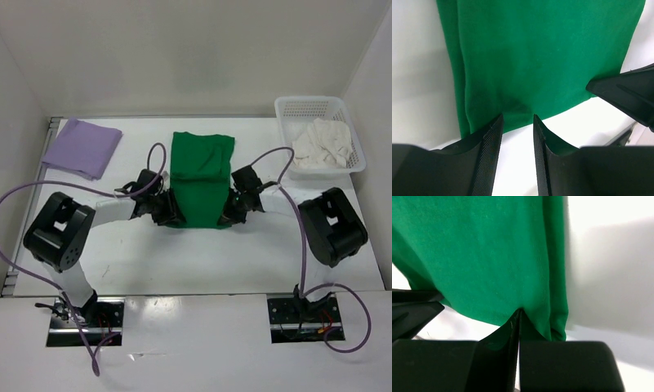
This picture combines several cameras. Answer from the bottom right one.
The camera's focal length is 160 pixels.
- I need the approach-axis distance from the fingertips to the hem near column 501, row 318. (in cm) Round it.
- 1 centimetre
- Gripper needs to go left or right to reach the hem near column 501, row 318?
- left
